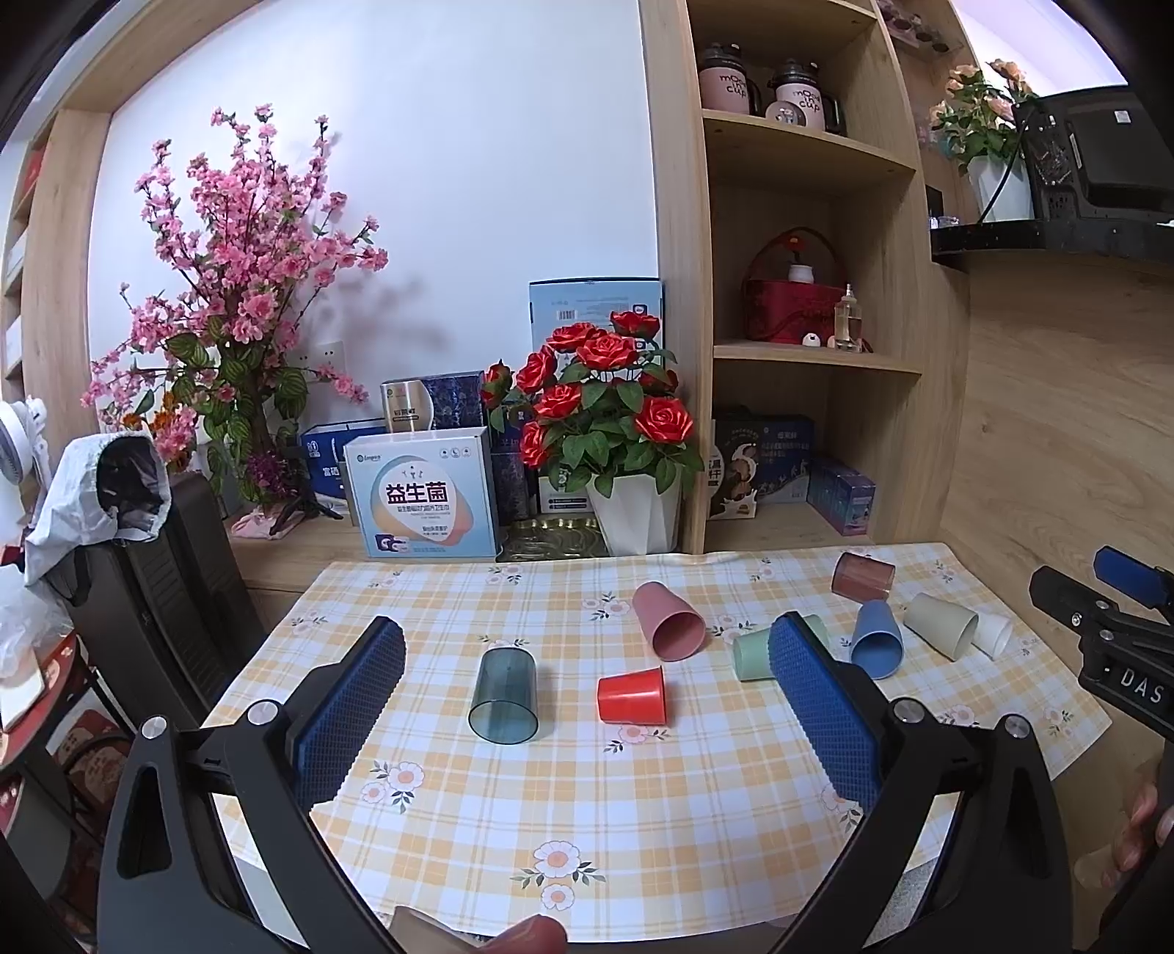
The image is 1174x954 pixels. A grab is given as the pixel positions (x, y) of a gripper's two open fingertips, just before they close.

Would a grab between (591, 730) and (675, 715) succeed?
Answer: No

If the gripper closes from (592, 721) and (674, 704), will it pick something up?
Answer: No

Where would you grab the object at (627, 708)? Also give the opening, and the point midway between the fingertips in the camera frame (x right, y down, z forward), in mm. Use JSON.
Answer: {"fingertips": [[588, 707], [671, 698]], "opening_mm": 85, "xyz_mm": [47, 219, 422]}

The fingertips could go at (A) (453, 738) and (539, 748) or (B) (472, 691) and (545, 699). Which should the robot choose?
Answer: B

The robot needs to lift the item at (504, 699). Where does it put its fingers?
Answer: [[470, 693], [546, 693]]

